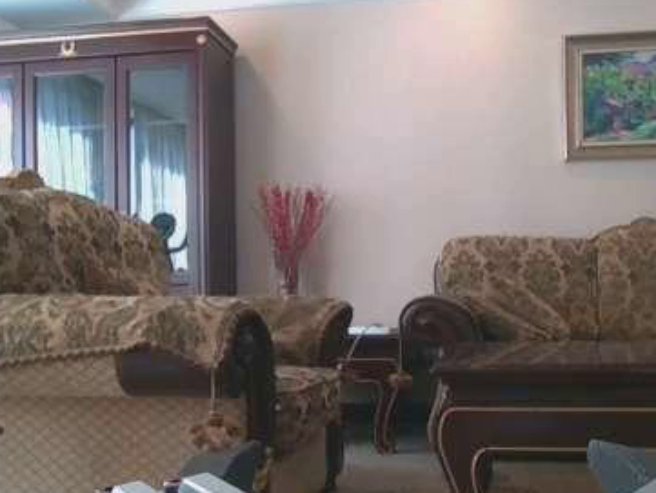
Is distance camera to the surface at 627,6 smaller than 24 ft?
A: No
B: Yes
B
Estimate the real-world distance between the surface at 146,157 and the surface at 551,2.
A: 7.4 ft
B: 12.1 ft
A
Give the depth of the surface at 444,40 relative to the camera.
A: 12.6 ft
B: 8.3 ft
A
How far off is the surface at 146,157 from whoever took this picture?
A: 21.6 ft
B: 12.4 ft
B
Give me the depth of the surface at 551,2.
A: 6.0 ft
B: 2.9 ft
C: 12.3 ft
D: 1.4 ft
C
Tell me the distance between the camera and the surface at 642,93.
A: 7.7 ft
B: 11.7 ft
B
